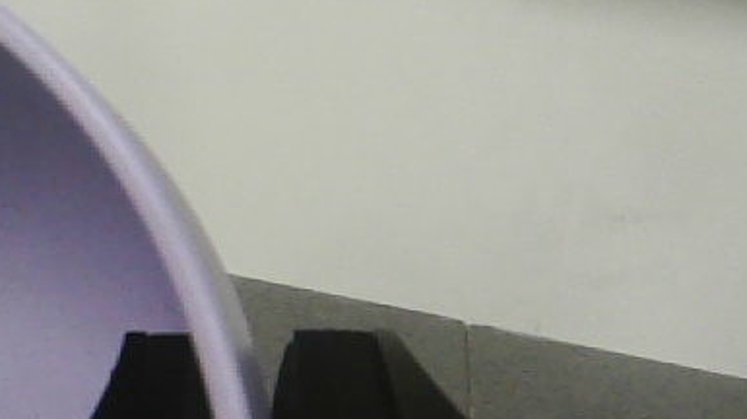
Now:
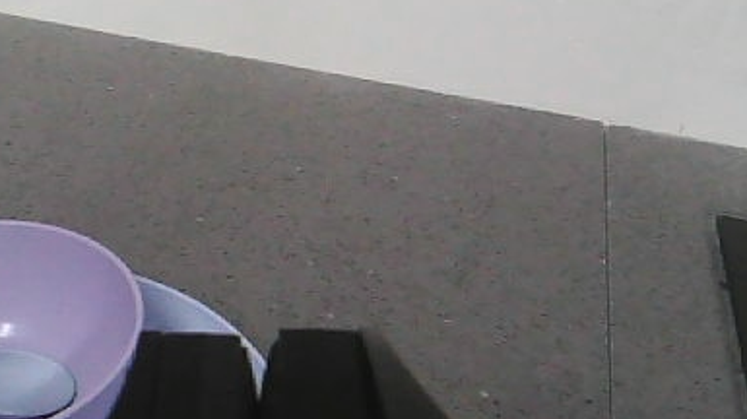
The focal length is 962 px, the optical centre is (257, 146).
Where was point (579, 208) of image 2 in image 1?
hidden
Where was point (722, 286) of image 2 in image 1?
out of view
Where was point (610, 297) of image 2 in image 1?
out of view
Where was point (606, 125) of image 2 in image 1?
[467, 324]
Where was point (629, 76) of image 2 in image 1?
[487, 278]
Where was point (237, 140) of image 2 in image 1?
hidden
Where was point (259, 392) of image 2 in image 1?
on the gripper
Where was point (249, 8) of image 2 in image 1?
hidden
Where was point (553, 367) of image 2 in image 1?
out of view
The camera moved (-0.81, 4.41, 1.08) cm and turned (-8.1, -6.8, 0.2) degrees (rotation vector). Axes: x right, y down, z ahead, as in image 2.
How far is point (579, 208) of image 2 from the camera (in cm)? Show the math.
Match in image 1: hidden, so can't triangulate
Depth ~ 56.4 cm
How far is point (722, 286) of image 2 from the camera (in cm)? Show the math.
Match in image 1: out of view, so can't triangulate
Depth ~ 50.9 cm
